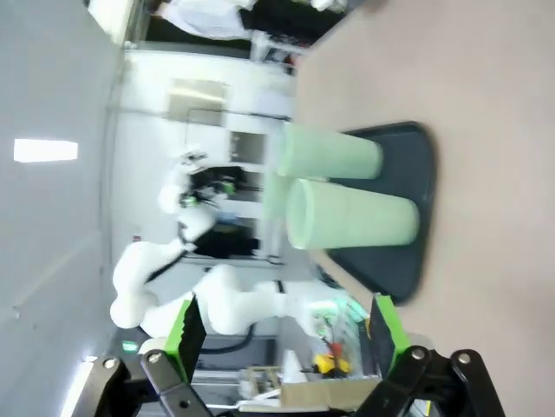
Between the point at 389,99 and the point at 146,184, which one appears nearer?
the point at 389,99

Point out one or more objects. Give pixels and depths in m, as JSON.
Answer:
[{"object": "tray", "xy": [407, 261], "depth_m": 0.415}]

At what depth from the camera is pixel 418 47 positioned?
1.271 feet

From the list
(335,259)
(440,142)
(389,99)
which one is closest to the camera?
(440,142)

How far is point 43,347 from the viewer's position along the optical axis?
7.469 feet

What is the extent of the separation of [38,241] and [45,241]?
0.130 metres

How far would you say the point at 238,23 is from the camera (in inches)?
81.51

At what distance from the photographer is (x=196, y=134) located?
3981 millimetres

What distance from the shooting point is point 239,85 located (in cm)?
395.6

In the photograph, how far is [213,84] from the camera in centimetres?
390.2

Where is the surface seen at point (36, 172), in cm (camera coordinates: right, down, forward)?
(-225.0, -41.3, 225.8)

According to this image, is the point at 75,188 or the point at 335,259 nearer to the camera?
the point at 335,259

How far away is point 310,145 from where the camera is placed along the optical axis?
456mm

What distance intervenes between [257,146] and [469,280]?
3.995 m

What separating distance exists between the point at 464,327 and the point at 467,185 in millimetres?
160

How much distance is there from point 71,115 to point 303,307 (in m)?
3.285

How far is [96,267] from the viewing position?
376.1cm

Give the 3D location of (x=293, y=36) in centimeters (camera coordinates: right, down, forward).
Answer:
(9.4, -141.3, 219.5)
